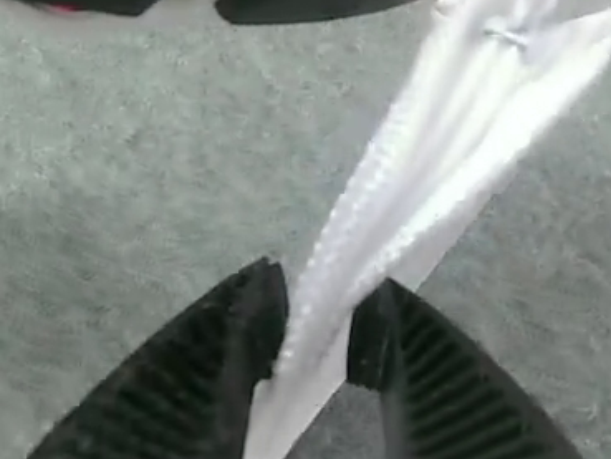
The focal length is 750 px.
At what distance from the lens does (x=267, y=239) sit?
30.9cm

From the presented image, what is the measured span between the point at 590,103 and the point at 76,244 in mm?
227

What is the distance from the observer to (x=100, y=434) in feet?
0.307

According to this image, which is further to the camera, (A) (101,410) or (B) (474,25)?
(B) (474,25)

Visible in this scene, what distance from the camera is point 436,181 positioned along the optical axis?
0.461 ft

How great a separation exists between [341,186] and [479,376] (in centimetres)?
21.5

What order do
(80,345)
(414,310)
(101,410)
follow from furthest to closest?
(80,345), (414,310), (101,410)

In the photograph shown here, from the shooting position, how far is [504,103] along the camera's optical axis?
145 millimetres

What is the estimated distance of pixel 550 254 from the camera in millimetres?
313

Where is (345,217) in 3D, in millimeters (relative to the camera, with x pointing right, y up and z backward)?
(7, 2, -135)

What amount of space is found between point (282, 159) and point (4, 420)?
0.143m

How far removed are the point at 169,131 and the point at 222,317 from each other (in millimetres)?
208

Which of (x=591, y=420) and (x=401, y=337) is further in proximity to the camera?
(x=591, y=420)

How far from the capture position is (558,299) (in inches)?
12.20

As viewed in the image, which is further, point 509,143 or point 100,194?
point 100,194

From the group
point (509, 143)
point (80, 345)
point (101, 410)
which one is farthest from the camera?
point (80, 345)

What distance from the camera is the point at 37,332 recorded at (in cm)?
29.9

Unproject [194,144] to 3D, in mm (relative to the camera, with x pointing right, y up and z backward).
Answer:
(-46, 35, -314)

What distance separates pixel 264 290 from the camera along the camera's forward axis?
12.7 centimetres

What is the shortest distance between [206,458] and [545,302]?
24.6 cm

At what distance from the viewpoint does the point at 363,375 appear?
0.416 feet

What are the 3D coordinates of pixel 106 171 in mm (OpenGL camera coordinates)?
(-80, 24, -311)

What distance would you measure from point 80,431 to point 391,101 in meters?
0.249
